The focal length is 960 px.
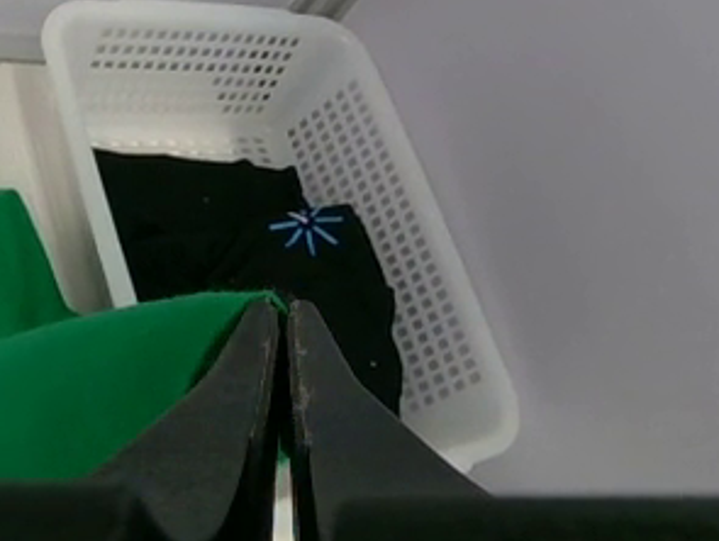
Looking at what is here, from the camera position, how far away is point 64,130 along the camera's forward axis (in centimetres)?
54.7

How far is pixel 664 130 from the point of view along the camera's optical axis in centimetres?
56.0

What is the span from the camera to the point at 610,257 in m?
0.598

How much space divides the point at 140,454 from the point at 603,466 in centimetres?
56.6

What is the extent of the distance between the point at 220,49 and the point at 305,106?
0.307 ft

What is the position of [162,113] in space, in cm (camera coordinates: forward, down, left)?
(71.6, -12.0, 15.1)

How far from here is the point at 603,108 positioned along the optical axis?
1.939 feet

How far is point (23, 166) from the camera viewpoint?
0.641 m

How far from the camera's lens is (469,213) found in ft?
2.252

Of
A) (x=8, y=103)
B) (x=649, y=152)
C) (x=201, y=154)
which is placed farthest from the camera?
(x=201, y=154)

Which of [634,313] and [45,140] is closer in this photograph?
[634,313]

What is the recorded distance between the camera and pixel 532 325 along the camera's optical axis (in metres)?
0.652

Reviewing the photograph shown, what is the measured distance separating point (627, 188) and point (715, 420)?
0.141 m

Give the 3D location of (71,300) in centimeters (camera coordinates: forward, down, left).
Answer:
(61.8, 2.0, 18.9)

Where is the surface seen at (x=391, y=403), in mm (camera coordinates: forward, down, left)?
(669, 91, -21)

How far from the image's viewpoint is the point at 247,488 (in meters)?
0.081

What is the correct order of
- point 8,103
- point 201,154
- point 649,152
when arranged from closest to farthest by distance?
point 649,152
point 8,103
point 201,154

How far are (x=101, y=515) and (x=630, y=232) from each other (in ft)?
1.895

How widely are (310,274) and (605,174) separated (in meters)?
0.208

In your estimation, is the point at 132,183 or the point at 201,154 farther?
the point at 201,154

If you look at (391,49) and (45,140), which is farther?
(391,49)

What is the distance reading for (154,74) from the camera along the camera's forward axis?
0.682 meters

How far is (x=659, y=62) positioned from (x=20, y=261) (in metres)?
0.405
